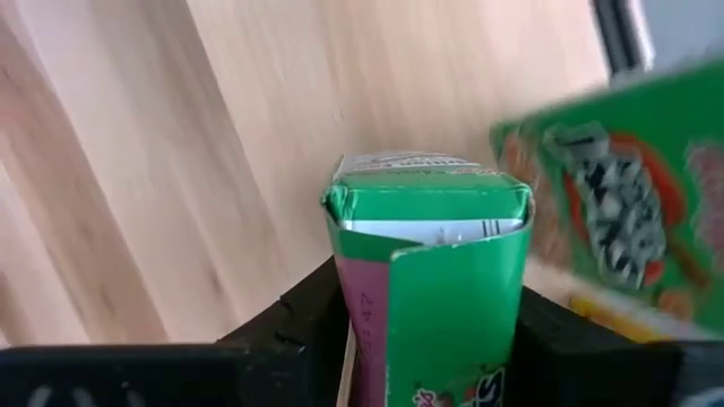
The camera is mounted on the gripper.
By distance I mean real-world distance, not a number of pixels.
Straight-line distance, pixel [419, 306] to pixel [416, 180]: 2 cm.
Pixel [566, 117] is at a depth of 13 cm.
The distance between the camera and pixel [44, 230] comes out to 22 cm.
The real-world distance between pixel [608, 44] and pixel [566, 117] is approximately 11 cm.
